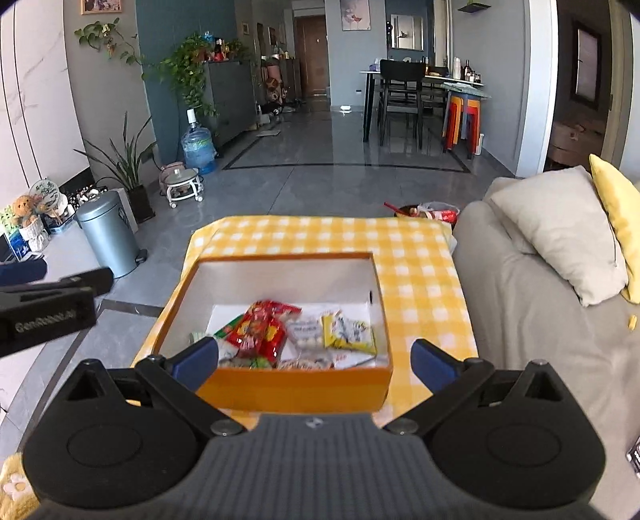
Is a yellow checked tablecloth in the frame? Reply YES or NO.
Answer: YES
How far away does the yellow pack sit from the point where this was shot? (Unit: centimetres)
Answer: 44.5 centimeters, roughly.
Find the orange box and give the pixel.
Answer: (304,386)
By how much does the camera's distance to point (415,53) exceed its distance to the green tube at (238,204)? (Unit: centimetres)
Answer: I can't see the green tube here.
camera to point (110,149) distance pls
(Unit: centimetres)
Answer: About 153.5 centimeters.
